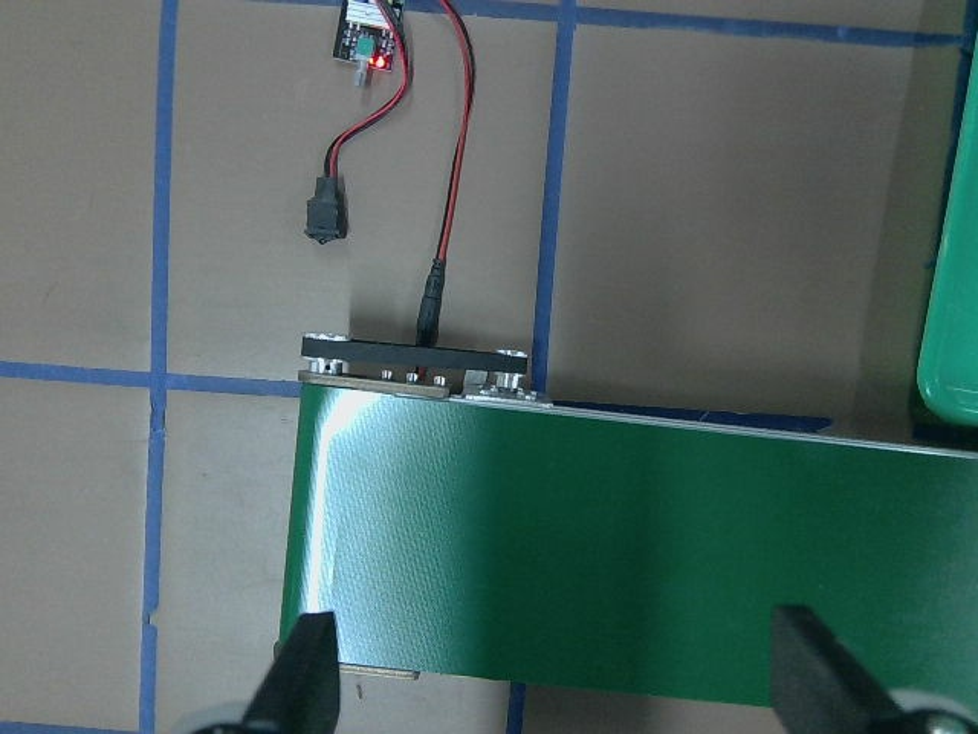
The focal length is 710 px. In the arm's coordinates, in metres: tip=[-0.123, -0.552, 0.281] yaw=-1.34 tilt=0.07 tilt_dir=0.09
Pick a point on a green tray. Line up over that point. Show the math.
Green tray: at (949, 352)
Where the gripper would land: (516, 463)
Error right in the image: about 0.269 m
Error up in the image: about 0.051 m
Image right, in the arm's axes = (cos(yaw), sin(yaw)) = (cos(-1.34), sin(-1.34)) = (0.229, -0.973)
Image up, in the arm's axes = (-sin(yaw), cos(yaw)) = (0.973, 0.229)
Move = error right * image right + error up * image up = 0.269 * (0.229, -0.973) + 0.051 * (0.973, 0.229) = (0.111, -0.250) m
Goal = tip + move = (-0.123, -0.552) + (0.111, -0.250) = (-0.012, -0.802) m
Distance to move = sqrt(0.111^2 + (-0.250)^2) = 0.274 m
Already lined up (within 0.02 m)? 0.274 >= 0.02, so no
